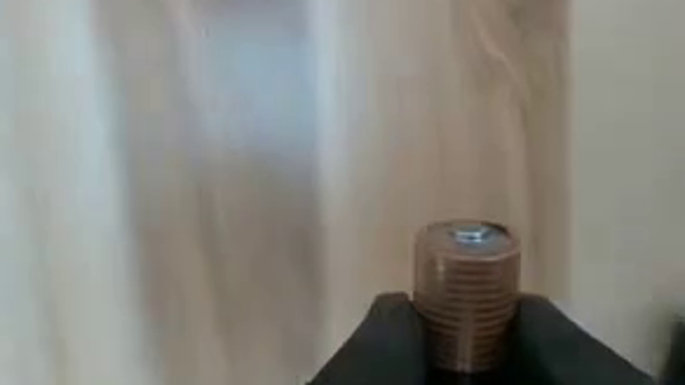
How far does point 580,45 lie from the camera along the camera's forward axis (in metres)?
0.130

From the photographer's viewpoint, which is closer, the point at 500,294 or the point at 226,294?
the point at 500,294

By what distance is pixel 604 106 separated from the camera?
0.131m

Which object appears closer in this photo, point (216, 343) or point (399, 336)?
point (399, 336)

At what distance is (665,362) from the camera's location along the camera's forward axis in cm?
13.6

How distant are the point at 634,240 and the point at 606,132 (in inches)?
0.80

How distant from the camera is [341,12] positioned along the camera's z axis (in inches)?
5.24

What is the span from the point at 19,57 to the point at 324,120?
0.182 feet

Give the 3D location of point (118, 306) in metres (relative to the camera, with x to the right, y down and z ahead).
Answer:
(-0.041, 0.021, 0.144)

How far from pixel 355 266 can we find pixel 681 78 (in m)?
0.067

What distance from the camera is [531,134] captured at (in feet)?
0.436

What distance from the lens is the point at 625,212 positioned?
0.437ft

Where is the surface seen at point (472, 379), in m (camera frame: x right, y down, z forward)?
(0.016, 0.023, 0.090)

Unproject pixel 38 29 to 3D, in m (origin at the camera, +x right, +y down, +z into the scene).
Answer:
(-0.053, -0.029, 0.138)

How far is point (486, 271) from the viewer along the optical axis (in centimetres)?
9.0

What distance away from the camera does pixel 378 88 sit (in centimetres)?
13.4

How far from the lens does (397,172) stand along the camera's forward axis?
13.6 centimetres

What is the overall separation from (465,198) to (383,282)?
2.1cm

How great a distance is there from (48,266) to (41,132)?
0.025 m

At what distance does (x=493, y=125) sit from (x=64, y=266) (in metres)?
0.083

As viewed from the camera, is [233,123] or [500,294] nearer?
[500,294]
